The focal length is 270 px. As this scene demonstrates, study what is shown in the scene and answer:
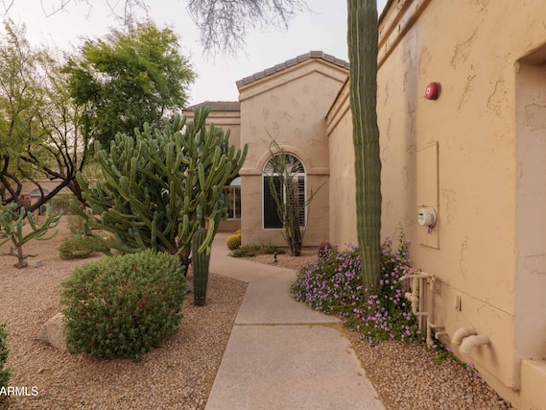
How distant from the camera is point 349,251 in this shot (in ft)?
16.3

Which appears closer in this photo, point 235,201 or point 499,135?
point 499,135

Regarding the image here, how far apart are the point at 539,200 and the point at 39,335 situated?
5.34 metres

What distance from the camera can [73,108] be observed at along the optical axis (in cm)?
1215

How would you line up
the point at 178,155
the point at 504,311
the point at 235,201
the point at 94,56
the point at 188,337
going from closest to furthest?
the point at 504,311 → the point at 188,337 → the point at 178,155 → the point at 94,56 → the point at 235,201

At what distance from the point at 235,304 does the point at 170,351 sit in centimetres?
153

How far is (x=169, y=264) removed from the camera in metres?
3.45

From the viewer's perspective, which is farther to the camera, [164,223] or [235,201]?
[235,201]

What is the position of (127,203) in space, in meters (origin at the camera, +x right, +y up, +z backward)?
(-2.49, 0.03, -4.67)

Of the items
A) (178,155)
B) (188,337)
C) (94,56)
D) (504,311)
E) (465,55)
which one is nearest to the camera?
(504,311)

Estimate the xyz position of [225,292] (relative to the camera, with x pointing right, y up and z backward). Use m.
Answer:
(-0.87, -1.63, -5.07)

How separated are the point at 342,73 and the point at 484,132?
25.9 feet

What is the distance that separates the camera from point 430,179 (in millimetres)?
3057

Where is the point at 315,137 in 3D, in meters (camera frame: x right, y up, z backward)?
(1.44, 2.29, -9.24)

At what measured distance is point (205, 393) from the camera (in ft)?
7.94

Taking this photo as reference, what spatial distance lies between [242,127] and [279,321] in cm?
715

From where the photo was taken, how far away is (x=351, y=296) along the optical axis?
3.94 metres

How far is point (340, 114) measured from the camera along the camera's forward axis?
23.5ft

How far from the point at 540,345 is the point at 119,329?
11.8 ft

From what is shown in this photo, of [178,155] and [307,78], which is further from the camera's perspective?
[307,78]

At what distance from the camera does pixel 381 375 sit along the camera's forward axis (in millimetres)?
2573

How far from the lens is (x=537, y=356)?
1989mm

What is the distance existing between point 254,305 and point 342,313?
55.4 inches
